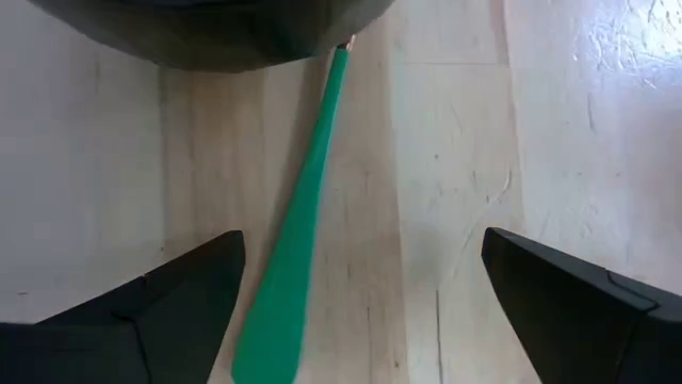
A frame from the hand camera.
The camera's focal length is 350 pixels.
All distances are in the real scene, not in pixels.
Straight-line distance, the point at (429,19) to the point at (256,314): 112 mm.
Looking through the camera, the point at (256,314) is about 102 mm away.
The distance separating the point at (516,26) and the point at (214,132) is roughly 111 mm.
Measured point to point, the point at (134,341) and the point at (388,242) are 73 mm apart.
